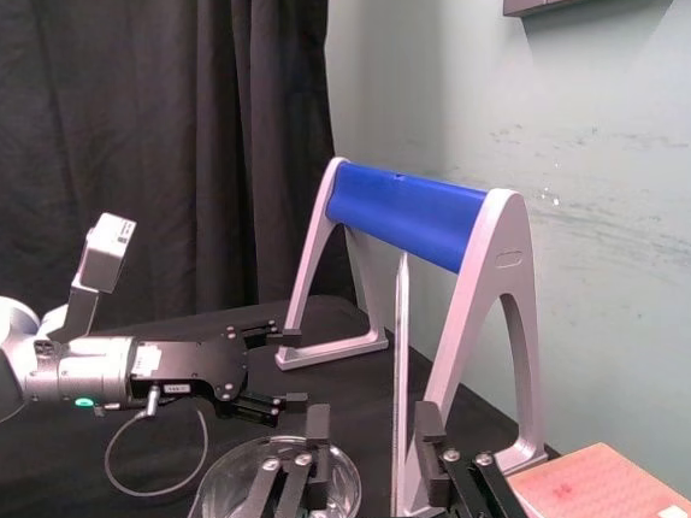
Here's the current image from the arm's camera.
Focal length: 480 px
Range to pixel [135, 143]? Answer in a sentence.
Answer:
The distance from the camera to pixel [135, 143] is 45.9 inches.
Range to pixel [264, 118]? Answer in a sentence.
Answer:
The distance from the camera to pixel [264, 118] is 37.3 inches.
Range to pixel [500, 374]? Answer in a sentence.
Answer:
The distance from the camera to pixel [500, 374] is 37.0 inches.
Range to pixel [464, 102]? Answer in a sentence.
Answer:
The distance from the camera to pixel [464, 102] is 36.1 inches.
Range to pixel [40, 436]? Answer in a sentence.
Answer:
The distance from the camera to pixel [40, 436] is 19.7 inches.
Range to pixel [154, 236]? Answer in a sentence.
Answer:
The distance from the camera to pixel [154, 236] is 47.2 inches.
